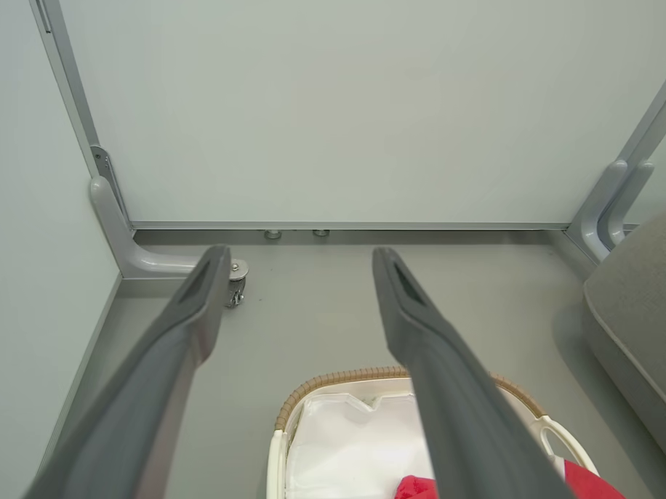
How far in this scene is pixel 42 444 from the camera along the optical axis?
34.5 centimetres

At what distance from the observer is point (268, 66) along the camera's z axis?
0.499m

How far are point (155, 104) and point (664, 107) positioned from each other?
2.904ft

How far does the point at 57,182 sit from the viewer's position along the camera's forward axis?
36.7cm

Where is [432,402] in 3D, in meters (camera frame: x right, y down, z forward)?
(0.020, 0.030, 0.074)

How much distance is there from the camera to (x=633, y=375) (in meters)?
0.530

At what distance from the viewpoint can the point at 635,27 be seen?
558 millimetres

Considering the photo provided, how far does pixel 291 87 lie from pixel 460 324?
50.5 cm

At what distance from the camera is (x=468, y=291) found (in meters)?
0.744

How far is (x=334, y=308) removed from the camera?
0.665 metres

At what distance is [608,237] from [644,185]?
12.3cm

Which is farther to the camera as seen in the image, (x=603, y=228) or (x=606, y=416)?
(x=603, y=228)

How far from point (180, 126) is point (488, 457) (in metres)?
0.591

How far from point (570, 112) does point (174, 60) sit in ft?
2.153

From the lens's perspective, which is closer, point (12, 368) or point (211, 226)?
point (12, 368)

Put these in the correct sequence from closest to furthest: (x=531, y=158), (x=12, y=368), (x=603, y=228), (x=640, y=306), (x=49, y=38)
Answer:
(x=12, y=368)
(x=49, y=38)
(x=640, y=306)
(x=531, y=158)
(x=603, y=228)

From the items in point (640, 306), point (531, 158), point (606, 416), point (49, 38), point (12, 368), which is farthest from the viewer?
point (531, 158)

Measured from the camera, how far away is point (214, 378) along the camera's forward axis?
1.747ft

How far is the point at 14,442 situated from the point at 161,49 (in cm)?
49.8

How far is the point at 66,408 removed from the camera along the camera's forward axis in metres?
0.394

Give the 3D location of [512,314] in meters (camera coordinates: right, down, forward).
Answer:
(0.339, 0.124, 0.713)

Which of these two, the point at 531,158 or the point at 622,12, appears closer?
the point at 622,12

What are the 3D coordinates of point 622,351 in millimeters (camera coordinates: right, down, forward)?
(411, 146, 542)
